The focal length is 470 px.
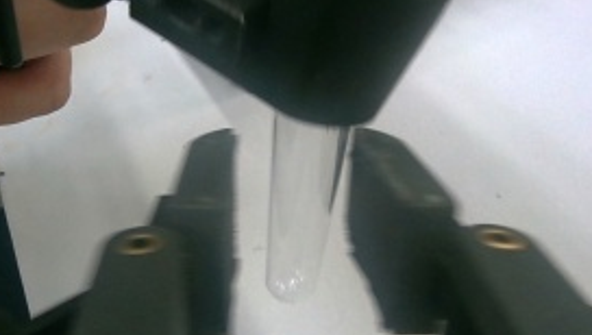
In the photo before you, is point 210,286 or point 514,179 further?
point 514,179

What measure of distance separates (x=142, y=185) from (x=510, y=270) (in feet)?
0.688

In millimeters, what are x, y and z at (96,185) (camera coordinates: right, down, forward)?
(-108, 10, 249)

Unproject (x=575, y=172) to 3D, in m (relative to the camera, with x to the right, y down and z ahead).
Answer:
(0.129, 0.003, 0.229)

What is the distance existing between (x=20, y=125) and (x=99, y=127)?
0.183 ft

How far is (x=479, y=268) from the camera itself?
69mm

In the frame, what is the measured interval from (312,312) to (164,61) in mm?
195

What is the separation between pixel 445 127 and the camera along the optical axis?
0.830 feet

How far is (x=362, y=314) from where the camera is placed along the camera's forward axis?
195 mm

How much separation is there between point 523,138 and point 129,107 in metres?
0.220

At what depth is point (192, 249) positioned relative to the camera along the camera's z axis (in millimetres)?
78

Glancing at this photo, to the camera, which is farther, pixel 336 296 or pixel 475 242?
pixel 336 296

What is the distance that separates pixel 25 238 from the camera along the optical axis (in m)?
0.232

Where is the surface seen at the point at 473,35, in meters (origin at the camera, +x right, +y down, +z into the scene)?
(0.106, -0.079, 0.294)

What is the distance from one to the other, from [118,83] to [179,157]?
83mm

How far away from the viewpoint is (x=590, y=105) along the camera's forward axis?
25.3cm

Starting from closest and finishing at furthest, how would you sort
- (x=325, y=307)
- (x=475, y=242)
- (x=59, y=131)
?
(x=475, y=242) → (x=325, y=307) → (x=59, y=131)

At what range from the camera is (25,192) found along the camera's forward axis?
25.1 cm

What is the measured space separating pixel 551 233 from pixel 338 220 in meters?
0.091

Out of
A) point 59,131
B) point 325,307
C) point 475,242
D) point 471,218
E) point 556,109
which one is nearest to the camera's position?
point 475,242

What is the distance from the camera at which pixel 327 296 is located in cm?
20.1

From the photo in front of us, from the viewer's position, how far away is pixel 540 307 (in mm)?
61

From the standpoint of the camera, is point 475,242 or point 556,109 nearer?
point 475,242
